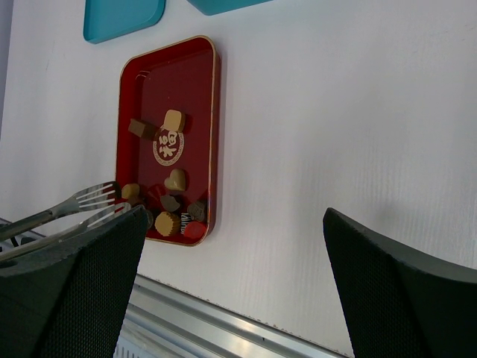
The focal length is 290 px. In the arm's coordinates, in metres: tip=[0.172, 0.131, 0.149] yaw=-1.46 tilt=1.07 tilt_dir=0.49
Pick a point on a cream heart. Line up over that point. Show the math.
Cream heart: at (176, 180)
Where the gripper would land: (321, 208)
Error right in the image ≈ -0.170 m
Error up in the image ≈ 0.029 m
Image right, in the arm's axes = (cos(yaw), sin(yaw)) = (cos(-1.46), sin(-1.46)) = (0.111, -0.994)
Image up, in the arm's axes = (-sin(yaw), cos(yaw)) = (0.994, 0.111)
Move = error right × image right + error up × image up = -0.170 × (0.111, -0.994) + 0.029 × (0.994, 0.111) = (0.010, 0.172) m
Target = tip + move = (0.172, 0.131) + (0.010, 0.172) = (0.182, 0.303) m
Distance to move = √(0.010² + 0.172²) = 0.172 m
Lined up to begin with (within 0.02 m)? 0.172 ≥ 0.02, so no
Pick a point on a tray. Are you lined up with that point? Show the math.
Tray: at (176, 76)
Where the gripper would land: (321, 208)
Error right in the image ≈ -0.185 m
Error up in the image ≈ 0.164 m
Image right, in the arm's axes = (cos(yaw), sin(yaw)) = (cos(-1.46), sin(-1.46)) = (0.111, -0.994)
Image up, in the arm's axes = (-sin(yaw), cos(yaw)) = (0.994, 0.111)
Move = error right × image right + error up × image up = -0.185 × (0.111, -0.994) + 0.164 × (0.994, 0.111) = (0.142, 0.202) m
Target = tip + move = (0.172, 0.131) + (0.142, 0.202) = (0.314, 0.333) m
Distance to move = √(0.142² + 0.202²) = 0.247 m
Lined up (within 0.02 m)? 0.247 ≥ 0.02, so no
